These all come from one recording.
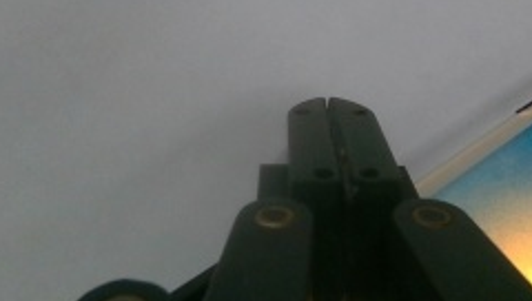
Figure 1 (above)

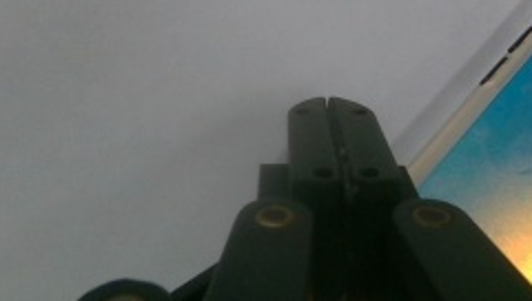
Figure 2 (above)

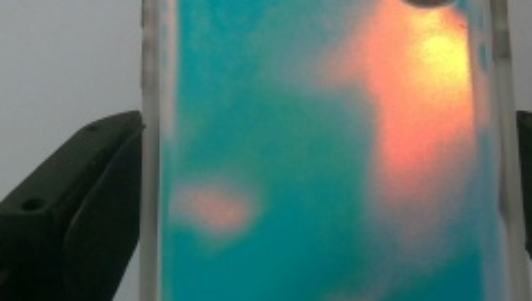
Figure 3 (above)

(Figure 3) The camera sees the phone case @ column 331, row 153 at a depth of 8 cm.
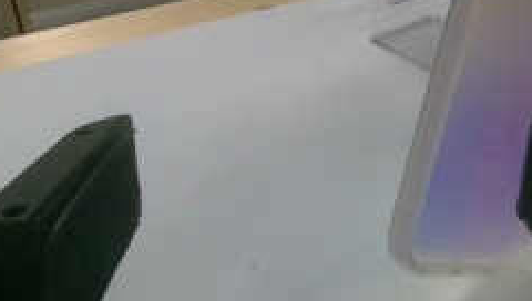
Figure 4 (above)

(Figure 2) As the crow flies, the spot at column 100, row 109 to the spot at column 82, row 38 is 2 cm.
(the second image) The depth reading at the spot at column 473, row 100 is 12 cm.
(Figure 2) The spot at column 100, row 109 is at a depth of 11 cm.
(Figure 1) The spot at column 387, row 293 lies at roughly 8 cm from the camera.
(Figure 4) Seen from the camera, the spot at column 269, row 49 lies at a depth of 40 cm.
